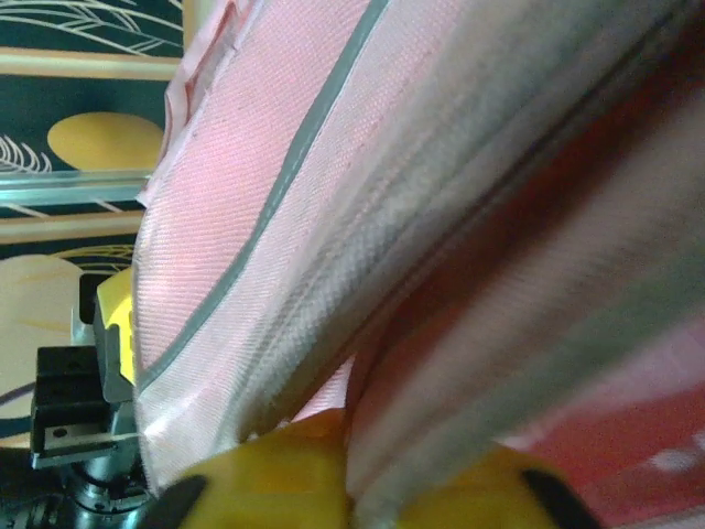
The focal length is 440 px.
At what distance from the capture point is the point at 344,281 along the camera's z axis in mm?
74

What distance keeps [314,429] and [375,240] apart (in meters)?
0.036

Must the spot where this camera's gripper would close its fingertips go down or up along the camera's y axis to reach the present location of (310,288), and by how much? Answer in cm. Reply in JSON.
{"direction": "up", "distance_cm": 3.1}

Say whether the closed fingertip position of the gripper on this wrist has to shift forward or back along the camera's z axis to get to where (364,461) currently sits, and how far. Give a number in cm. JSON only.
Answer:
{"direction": "back", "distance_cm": 2.7}

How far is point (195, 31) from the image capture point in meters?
0.564

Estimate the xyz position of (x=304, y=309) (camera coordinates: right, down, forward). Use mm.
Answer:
(-9, 7, 79)

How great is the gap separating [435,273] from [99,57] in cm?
66.5

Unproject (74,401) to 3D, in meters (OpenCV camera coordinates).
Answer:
(-0.145, 0.069, 0.225)

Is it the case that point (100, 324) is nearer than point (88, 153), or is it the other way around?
point (100, 324)

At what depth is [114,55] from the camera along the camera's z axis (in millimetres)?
568

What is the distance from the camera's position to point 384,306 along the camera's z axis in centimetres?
7.6

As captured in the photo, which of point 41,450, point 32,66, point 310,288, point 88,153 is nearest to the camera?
point 310,288

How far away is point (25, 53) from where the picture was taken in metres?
0.537

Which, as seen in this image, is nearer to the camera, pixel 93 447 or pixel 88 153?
pixel 93 447

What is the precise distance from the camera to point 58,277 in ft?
2.358

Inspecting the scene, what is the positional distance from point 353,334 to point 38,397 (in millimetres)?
221

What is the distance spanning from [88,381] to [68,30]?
0.494 m

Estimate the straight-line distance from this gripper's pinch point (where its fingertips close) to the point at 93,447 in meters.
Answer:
0.192

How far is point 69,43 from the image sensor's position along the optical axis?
53.7 cm

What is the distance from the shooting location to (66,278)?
28.41 inches

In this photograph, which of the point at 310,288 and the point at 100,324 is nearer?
the point at 310,288

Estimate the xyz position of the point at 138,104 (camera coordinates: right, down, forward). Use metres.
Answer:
(-0.325, -0.250, 0.655)

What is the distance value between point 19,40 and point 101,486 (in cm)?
54.9

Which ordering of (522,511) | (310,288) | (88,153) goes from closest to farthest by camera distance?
(522,511) → (310,288) → (88,153)

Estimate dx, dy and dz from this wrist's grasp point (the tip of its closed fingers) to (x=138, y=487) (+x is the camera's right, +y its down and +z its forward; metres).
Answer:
(-0.127, 0.093, 0.159)

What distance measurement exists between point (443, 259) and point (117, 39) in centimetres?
64.1

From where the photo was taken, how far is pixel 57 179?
0.747 meters
